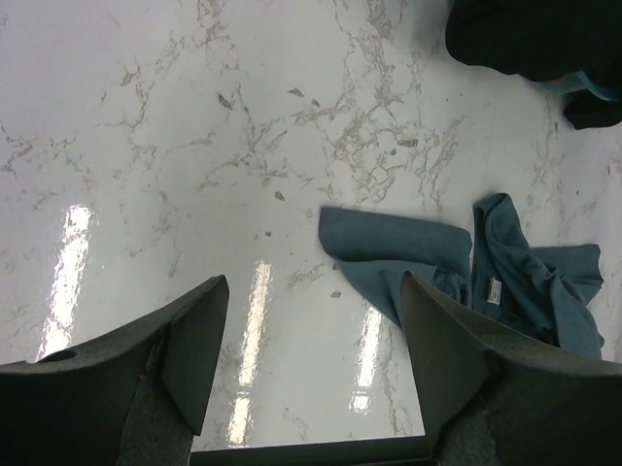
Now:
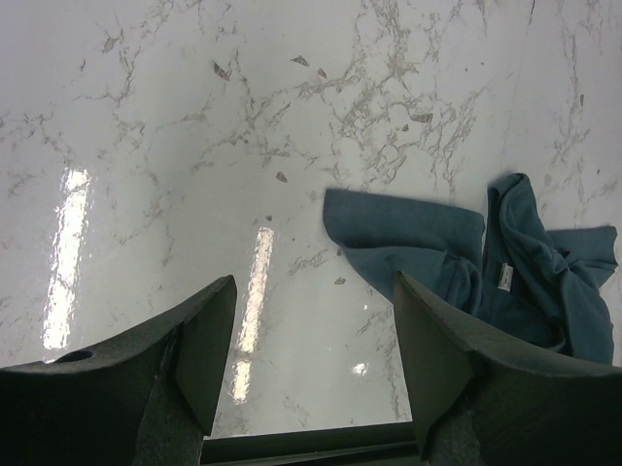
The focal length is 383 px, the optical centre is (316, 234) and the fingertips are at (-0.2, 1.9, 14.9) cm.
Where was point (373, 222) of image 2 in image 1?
[366, 238]
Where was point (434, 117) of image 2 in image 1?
[420, 142]
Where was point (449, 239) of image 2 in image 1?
[438, 254]
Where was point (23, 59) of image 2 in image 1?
[53, 92]
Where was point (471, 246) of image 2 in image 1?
[460, 260]
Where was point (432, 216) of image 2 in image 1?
[422, 232]
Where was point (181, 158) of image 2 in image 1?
[188, 178]
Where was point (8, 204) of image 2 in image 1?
[32, 218]
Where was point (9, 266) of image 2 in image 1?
[28, 276]
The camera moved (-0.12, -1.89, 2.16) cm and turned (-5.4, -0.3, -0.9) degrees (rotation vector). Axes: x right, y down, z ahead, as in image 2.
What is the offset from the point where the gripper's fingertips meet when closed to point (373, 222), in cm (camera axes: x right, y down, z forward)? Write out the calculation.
In image 1: (366, 238)
Lens distortion: small
Corrected for the turn = (366, 238) rotated by (5.4, 0.3, 0.9) degrees = (368, 203)
Disparity in y = 203 - 222 = -19 px
Pixels from centre = 203 - 234 = -31 px
Depth = (focal length * move down - pixels from centre * move ahead) / disparity = (383 * (-1.89) - (-31) * 2.16) / (-19) = (-723.87 - (-66.96)) / (-19) = -656.91 / (-19) = 34.6 cm
Right of the camera = (x - centre x) * depth / focal length = (373 - 316) * 34.6 / 383 = 5.1 cm
Down from the camera = (y - centre y) * depth / focal length = (222 - 234) * 34.6 / 383 = -1.1 cm
From the fingertips = (right, down, depth) - fingertips = (5.1, -1.1, 34.6) - (-0.2, 1.9, 14.9) = (5.3, -3.0, 19.7) cm
Between the fingers? no
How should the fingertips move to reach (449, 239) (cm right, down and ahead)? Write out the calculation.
In image 1: (438, 254)
Lens distortion: small
Corrected for the turn = (438, 254) rotated by (5.4, 0.3, 0.9) degrees = (440, 220)
Disparity in y = 220 - 239 = -19 px
Pixels from centre = 220 - 234 = -14 px
Depth = (focal length * move down - pixels from centre * move ahead) / disparity = (383 * (-1.89) - (-14) * 2.16) / (-19) = (-723.87 - (-30.24)) / (-19) = -693.63 / (-19) = 36.5 cm
Right of the camera = (x - centre x) * depth / focal length = (449 - 316) * 36.5 / 383 = 12.7 cm
Down from the camera = (y - centre y) * depth / focal length = (239 - 234) * 36.5 / 383 = 0.5 cm
From the fingertips = (right, down, depth) - fingertips = (12.7, 0.5, 36.5) - (-0.2, 1.9, 14.9) = (12.9, -1.4, 21.6) cm
Between the fingers? no
